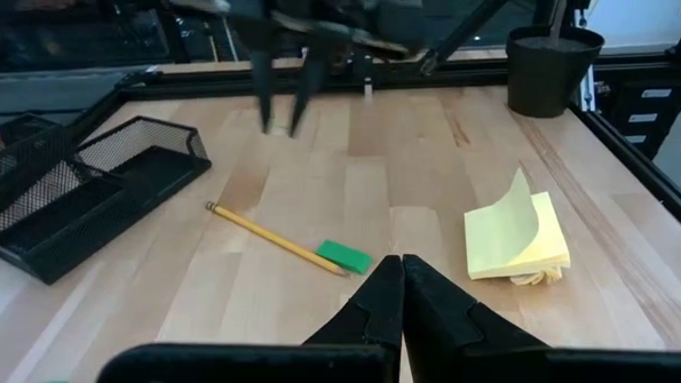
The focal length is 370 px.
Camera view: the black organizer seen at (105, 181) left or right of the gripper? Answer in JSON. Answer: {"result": "left"}
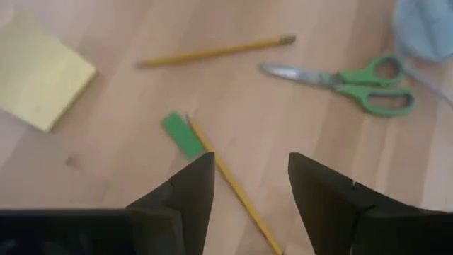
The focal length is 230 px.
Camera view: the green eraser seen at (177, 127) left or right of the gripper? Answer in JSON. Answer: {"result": "left"}
